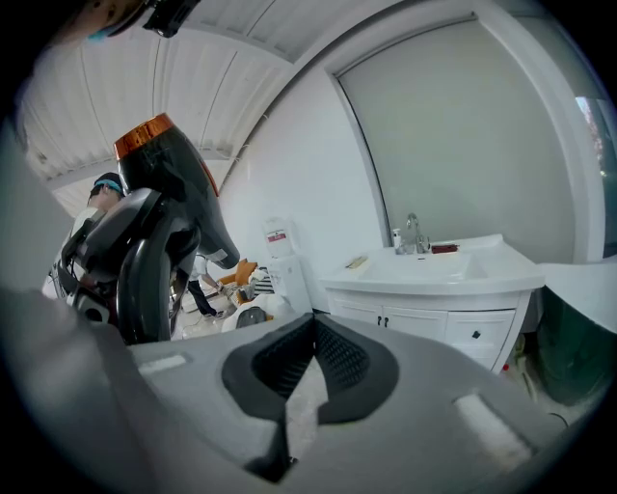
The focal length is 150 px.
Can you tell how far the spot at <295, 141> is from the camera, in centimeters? 139cm.
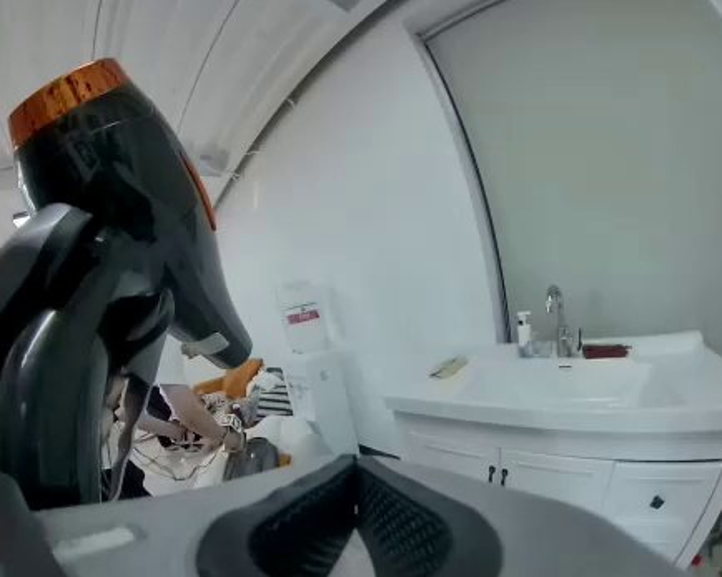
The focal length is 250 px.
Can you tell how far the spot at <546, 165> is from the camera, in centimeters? 94cm.
